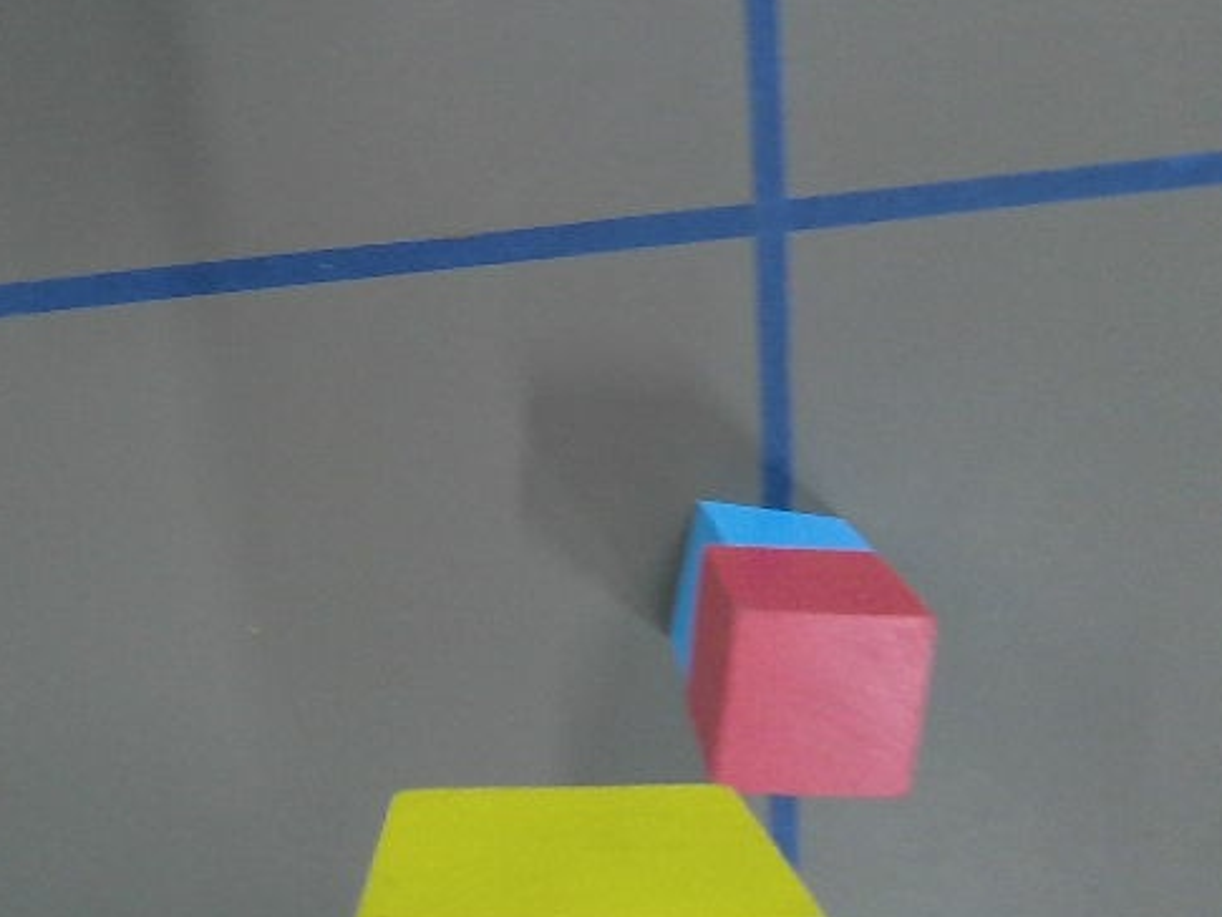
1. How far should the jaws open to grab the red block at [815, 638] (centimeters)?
Something like 6.0 cm.
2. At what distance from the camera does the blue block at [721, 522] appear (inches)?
Roughly 14.2 in.
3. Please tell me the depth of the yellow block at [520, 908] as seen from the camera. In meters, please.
Somewhere near 0.130 m.
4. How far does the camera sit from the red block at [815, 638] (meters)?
About 0.289 m from the camera.
